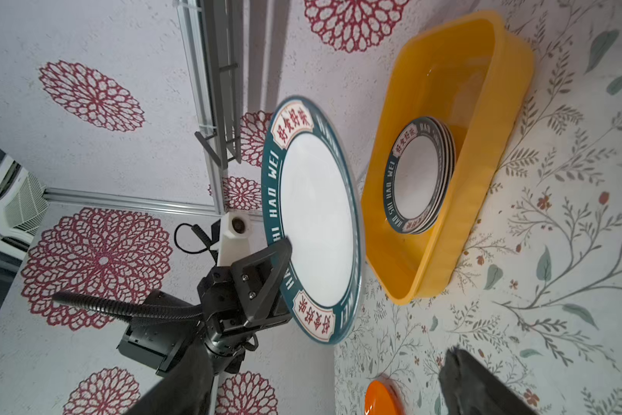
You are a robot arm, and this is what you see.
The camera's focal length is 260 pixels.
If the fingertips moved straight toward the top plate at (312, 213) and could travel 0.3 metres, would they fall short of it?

nope

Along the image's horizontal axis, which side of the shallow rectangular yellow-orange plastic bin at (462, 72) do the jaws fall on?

left

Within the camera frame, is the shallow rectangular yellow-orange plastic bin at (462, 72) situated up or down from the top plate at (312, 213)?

up

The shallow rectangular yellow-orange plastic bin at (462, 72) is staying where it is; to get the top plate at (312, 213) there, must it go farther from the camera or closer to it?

farther

